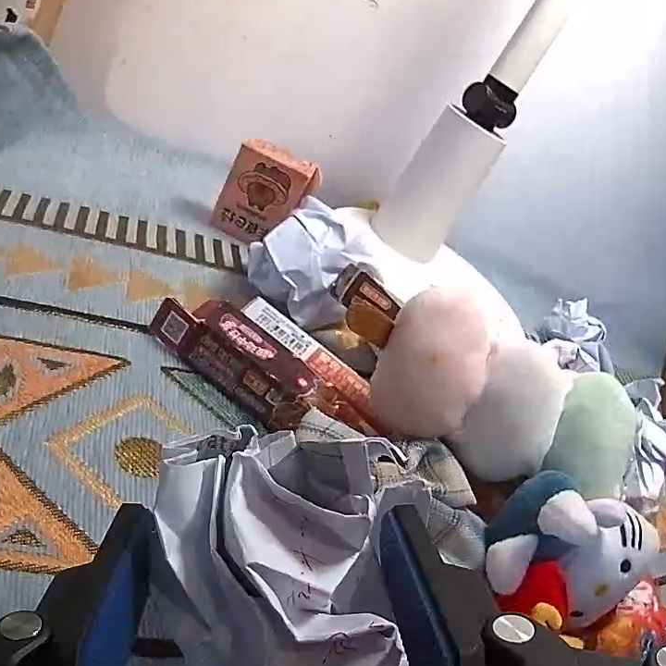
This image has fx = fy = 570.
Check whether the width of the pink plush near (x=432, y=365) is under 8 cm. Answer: Yes.
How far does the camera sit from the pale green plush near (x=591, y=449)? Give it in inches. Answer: Approximately 7.3 in.
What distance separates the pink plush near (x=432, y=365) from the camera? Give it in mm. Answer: Maybe 186 mm.
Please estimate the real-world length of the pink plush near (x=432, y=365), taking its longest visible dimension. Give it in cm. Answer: It's about 5.5 cm long.
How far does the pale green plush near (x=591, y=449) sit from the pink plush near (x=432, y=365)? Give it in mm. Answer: Best guess: 72 mm.
